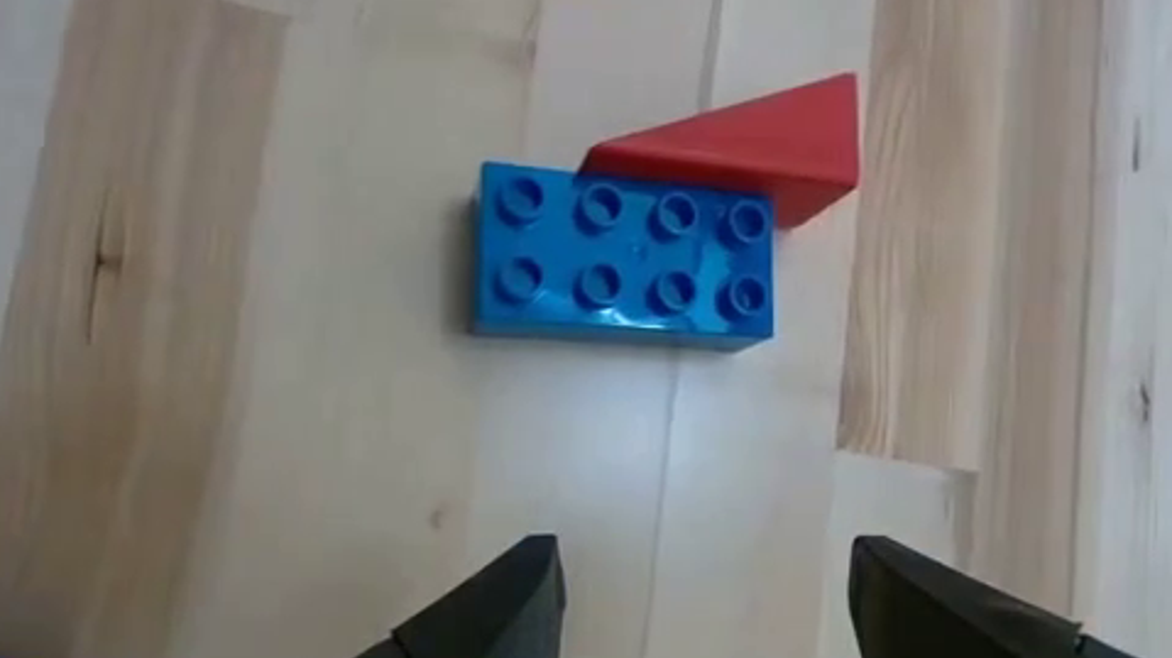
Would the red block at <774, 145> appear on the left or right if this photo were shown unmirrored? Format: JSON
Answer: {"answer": "right"}
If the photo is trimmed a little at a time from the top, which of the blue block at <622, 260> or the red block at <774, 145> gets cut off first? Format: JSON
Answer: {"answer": "the red block"}
